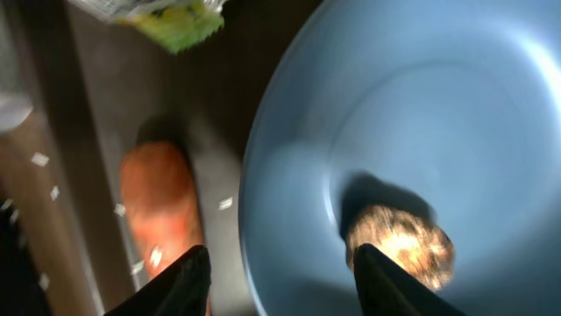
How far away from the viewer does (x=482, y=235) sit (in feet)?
0.55

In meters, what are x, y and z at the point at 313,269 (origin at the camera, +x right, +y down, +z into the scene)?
(0.015, 0.055, 0.141)

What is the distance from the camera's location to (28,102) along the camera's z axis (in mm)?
117

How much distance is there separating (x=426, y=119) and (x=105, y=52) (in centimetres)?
15.3

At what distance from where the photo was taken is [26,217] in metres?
0.13

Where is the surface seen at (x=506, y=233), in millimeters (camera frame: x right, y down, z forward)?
(133, 45, 168)

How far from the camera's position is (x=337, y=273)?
0.495 ft

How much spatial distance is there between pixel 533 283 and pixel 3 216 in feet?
0.89

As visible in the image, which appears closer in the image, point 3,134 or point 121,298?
point 3,134

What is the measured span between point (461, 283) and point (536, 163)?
3.19 inches

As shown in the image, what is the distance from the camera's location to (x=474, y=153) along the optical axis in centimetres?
15.2

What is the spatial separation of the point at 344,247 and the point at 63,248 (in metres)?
0.14

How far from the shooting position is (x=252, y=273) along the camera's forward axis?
10.2 cm

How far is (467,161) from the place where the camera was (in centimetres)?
15.3

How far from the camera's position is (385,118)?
0.14 meters

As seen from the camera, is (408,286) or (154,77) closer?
(408,286)

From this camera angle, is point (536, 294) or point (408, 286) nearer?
point (408, 286)

